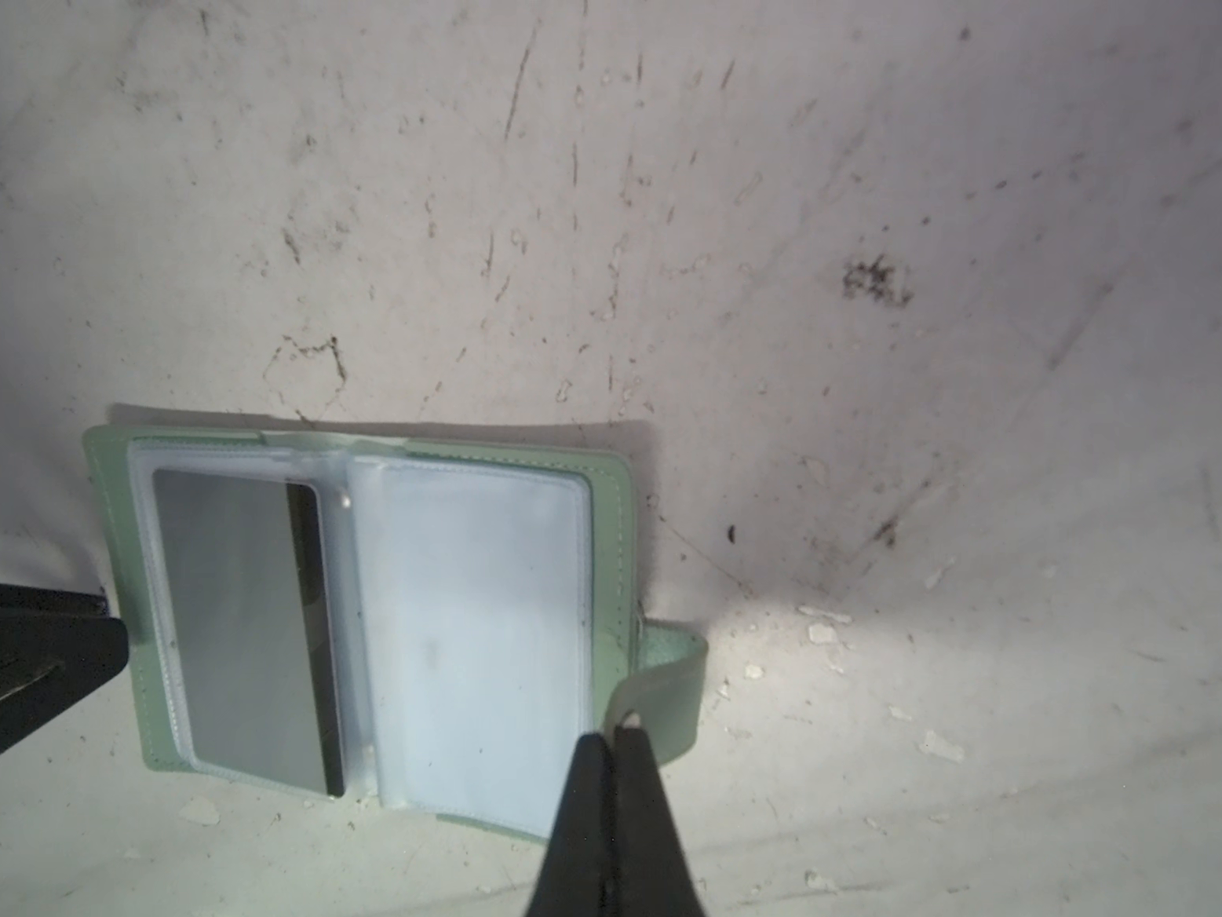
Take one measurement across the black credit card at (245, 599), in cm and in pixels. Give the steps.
Actual size ≈ 9.1 cm
Edge pixels: (233, 477), (263, 779)
Size in pixels = √((263 − 233)² + (779 − 477)²) = 303 px
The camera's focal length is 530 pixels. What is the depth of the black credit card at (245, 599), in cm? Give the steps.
Depth = focal length × actual size ÷ size in pixels = 530 × 9.1 ÷ 303 = 15.9 cm
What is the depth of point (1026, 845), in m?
0.120
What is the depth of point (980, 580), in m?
0.111
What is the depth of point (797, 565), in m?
0.119
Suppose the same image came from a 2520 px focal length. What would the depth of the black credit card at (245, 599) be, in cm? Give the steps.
Depth = focal length × actual size ÷ size in pixels = 2520 × 9.1 ÷ 303 = 75.7 cm
